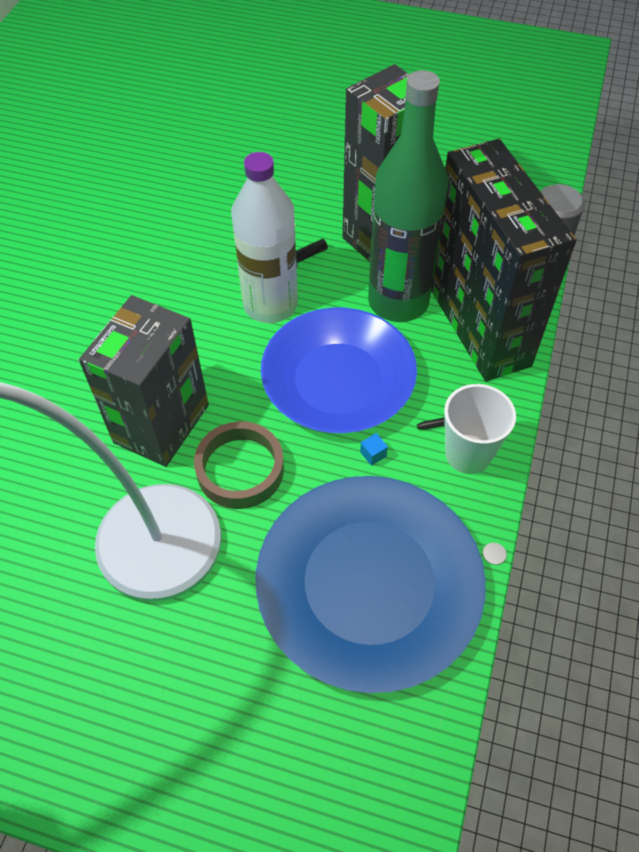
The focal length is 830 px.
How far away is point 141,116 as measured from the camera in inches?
47.61

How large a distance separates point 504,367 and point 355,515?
249mm

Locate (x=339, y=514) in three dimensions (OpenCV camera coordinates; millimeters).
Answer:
(20, 91, 849)

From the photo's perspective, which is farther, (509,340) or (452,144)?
(452,144)

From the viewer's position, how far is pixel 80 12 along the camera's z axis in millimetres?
1354

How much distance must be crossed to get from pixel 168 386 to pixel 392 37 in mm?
806

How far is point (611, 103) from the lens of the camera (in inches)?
92.03

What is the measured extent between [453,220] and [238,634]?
19.22 inches

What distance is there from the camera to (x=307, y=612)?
0.795 m

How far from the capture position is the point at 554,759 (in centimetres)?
139.6

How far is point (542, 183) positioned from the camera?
1.127 m

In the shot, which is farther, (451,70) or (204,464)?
(451,70)

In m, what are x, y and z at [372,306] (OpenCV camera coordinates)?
(0.064, -0.145, 1.003)

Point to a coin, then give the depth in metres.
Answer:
(494,553), 0.831 metres

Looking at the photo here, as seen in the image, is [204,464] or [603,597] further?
[603,597]

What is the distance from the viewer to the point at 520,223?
799mm

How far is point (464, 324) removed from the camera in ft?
3.128

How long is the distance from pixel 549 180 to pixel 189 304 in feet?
1.718
